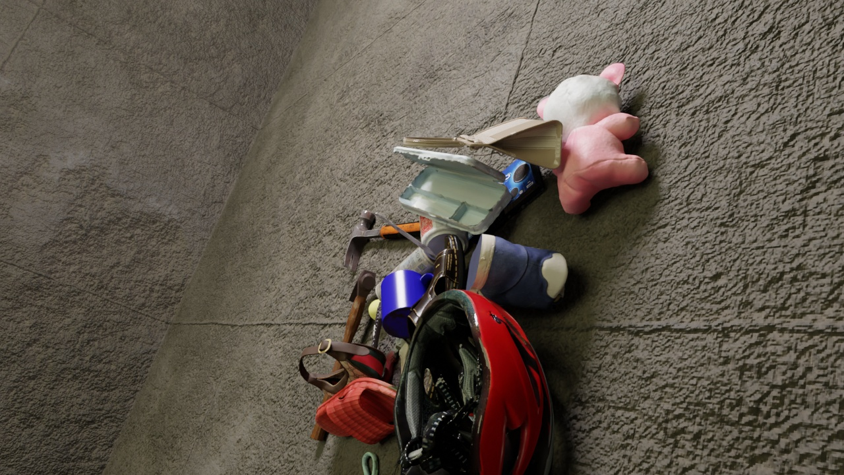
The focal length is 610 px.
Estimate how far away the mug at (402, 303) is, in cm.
100.4
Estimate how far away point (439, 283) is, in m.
0.861
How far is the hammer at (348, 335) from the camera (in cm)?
114.0
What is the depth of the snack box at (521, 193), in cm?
96.4
